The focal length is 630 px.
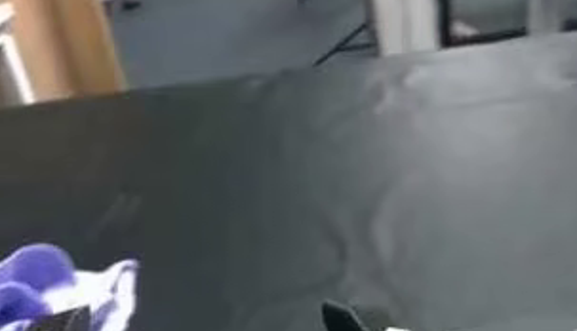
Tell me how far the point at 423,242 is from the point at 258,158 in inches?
6.78

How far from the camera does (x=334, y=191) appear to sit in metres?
0.48

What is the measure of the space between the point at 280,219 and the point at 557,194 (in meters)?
0.18

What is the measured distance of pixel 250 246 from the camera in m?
0.44

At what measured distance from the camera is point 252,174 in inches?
20.39

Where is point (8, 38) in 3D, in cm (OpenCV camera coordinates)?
(-61.7, -28.1, 130.7)

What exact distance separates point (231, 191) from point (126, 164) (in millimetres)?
124

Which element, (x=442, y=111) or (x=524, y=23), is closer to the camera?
(x=442, y=111)

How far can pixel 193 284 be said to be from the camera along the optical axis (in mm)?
412

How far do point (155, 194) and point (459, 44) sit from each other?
2.08m

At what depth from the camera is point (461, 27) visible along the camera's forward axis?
259.4 centimetres

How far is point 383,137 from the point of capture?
530mm

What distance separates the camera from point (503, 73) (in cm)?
58.9

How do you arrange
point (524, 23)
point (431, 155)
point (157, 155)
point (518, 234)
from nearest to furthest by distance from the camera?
point (518, 234) < point (431, 155) < point (157, 155) < point (524, 23)

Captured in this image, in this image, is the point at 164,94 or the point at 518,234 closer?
the point at 518,234

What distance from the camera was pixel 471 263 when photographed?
0.39 metres

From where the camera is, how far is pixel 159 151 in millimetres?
577

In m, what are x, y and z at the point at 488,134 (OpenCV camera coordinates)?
(0.148, -0.024, 0.510)

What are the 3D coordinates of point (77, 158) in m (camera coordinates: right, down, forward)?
(-0.208, -0.007, 0.594)

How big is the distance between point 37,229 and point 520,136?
1.265ft

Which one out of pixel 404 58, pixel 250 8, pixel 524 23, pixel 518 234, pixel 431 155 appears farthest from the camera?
pixel 250 8

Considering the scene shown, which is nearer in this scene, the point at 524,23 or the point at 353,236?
the point at 353,236

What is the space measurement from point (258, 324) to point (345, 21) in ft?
9.34
